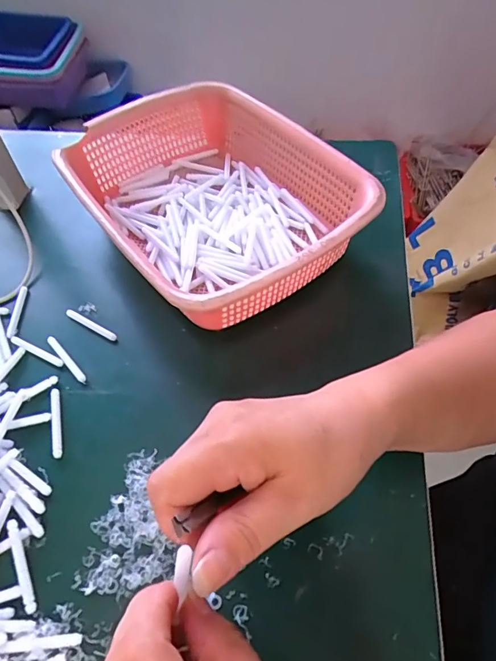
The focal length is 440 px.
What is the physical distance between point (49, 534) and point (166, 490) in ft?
0.529

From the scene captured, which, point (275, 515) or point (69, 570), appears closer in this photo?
point (275, 515)

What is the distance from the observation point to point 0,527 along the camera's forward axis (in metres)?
0.297

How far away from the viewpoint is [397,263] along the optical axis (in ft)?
1.409

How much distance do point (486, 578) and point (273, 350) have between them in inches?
10.94

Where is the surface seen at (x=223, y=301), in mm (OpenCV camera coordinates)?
(-18, -21, 317)

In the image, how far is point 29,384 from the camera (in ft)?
1.220

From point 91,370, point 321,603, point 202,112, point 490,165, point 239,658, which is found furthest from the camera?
point 490,165

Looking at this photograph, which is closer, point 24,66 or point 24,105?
point 24,66

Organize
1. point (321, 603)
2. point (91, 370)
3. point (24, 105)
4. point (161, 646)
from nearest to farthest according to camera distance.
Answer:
1. point (161, 646)
2. point (321, 603)
3. point (91, 370)
4. point (24, 105)

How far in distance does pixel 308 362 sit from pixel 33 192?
1.244 feet

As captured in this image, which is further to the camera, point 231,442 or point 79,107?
point 79,107

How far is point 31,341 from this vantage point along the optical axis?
394 mm

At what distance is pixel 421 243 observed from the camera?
1.188 m

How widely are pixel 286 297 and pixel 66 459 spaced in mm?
225

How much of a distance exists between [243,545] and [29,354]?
28.2cm

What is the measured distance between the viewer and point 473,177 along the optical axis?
3.621 feet

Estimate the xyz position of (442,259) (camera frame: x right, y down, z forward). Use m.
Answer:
(0.512, -0.188, 1.159)

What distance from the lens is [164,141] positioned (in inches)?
19.91

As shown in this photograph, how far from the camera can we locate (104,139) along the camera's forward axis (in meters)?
0.465

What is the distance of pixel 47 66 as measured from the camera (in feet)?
3.571

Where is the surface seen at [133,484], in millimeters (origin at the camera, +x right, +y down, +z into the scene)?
(-83, 112, 319)

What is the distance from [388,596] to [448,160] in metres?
1.429
